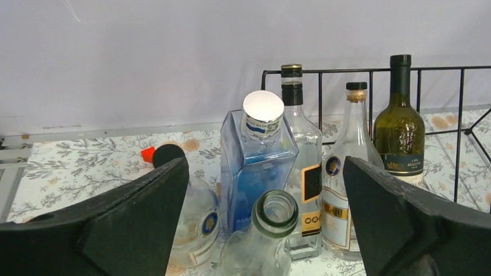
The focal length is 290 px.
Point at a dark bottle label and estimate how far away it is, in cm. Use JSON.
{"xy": [310, 171], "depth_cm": 39.4}
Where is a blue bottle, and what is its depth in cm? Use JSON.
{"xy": [259, 149], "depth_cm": 24.4}
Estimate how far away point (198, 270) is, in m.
0.430
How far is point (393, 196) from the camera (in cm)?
9.3
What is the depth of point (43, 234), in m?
0.052
